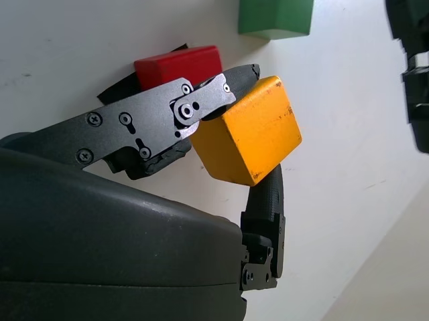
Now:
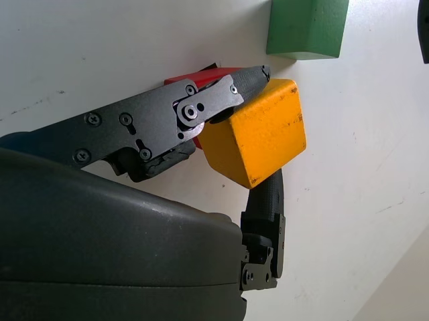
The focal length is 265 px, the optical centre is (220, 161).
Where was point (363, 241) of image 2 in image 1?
[347, 219]
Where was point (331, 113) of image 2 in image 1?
[308, 93]
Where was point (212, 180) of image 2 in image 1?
[191, 163]
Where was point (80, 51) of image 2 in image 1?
[43, 33]
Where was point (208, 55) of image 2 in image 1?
[178, 35]
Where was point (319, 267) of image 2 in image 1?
[304, 246]
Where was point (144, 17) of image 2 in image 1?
out of view
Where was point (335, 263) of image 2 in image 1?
[320, 242]
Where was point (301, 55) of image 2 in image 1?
[272, 34]
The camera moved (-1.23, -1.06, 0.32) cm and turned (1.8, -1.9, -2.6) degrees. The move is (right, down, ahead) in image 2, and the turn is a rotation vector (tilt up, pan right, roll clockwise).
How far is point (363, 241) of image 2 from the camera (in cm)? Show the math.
In image 1: (347, 219)
Lens distortion: small
Without the rotation = (347, 219) rotated by (-1.8, 1.9, 2.6) degrees = (356, 235)
Shift in x = 356 - 363 = -7 px, too small to triangulate
Estimated depth ≈ 48.9 cm
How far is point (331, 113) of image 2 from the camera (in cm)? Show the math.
In image 1: (308, 93)
Lens distortion: small
Without the rotation = (308, 93) rotated by (-1.8, 1.9, 2.6) degrees = (320, 105)
Shift in x = 320 - 331 = -11 px
Pixels from centre = 320 - 220 = 100 px
Depth = (focal length · move right - pixels from centre · move ahead) / shift = (265 · (-1.23) - 100 · 0.32) / (-11) = (-325.95 - 32) / (-11) = -357.95 / (-11) = 32.5 cm
